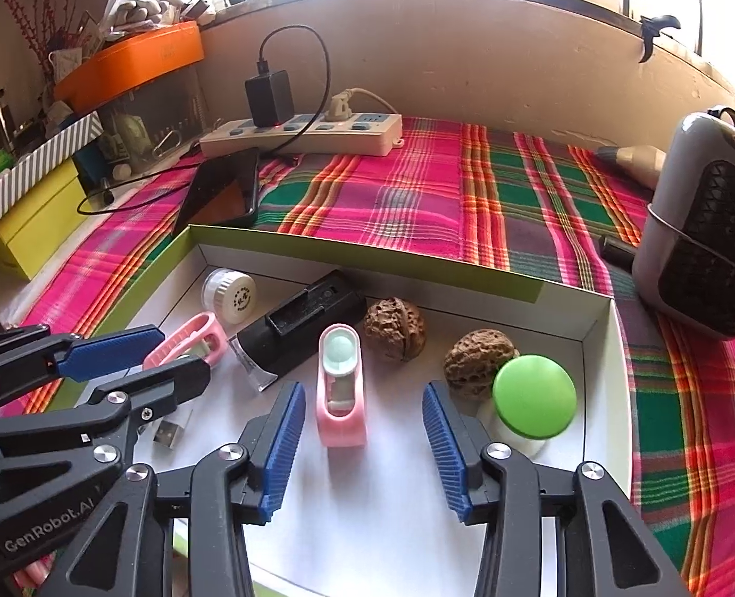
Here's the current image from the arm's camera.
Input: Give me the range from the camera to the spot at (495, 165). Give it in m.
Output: 0.290
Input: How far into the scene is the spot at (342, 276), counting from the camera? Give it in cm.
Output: 15.9
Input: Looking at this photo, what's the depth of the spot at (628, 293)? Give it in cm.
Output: 16.7
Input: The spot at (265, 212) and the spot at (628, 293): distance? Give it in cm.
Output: 27.4
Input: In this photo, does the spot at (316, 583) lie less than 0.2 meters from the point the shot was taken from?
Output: Yes.
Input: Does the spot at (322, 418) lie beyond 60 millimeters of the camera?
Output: Yes.
